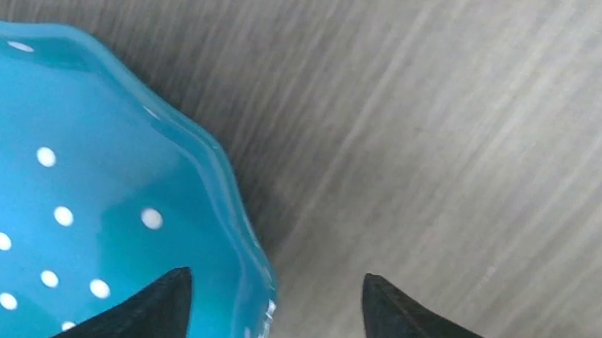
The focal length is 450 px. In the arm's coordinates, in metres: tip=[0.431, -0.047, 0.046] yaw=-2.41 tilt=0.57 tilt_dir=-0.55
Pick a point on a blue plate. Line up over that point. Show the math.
Blue plate: at (38, 189)
Spot straight below the gripper: (289, 250)
Offset right in the image: about -0.097 m
Offset up in the image: about 0.024 m
Image right, in the arm's axes = (cos(yaw), sin(yaw)) = (cos(-2.41), sin(-2.41)) = (-0.744, -0.668)
Image up, in the arm's axes = (-sin(yaw), cos(yaw)) = (0.668, -0.744)
Move = offset right * image right + offset up * image up = -0.097 * (-0.744, -0.668) + 0.024 * (0.668, -0.744) = (0.088, 0.047) m
New position = tip + move = (0.431, -0.047) + (0.088, 0.047) = (0.519, 0.000) m
Length of the move = sqrt(0.088^2 + 0.047^2) = 0.100 m
Lined up before the move (within 0.02 m)? 0.100 >= 0.02, so no
